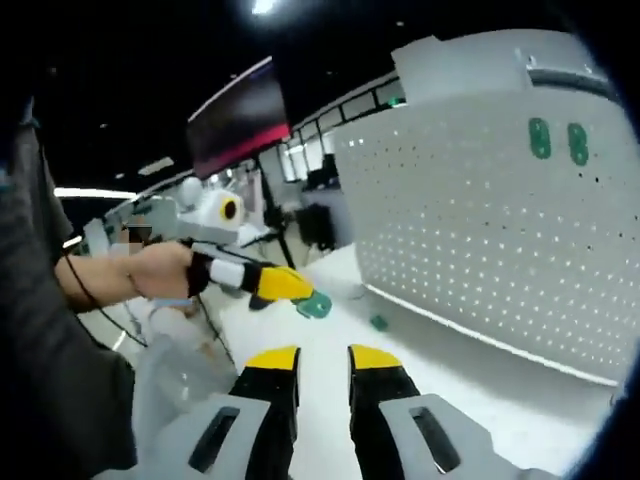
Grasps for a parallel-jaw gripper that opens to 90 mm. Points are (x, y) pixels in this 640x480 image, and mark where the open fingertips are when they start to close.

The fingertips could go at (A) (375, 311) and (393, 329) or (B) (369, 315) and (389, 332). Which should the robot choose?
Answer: B

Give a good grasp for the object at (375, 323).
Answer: [[369, 328], [389, 317]]

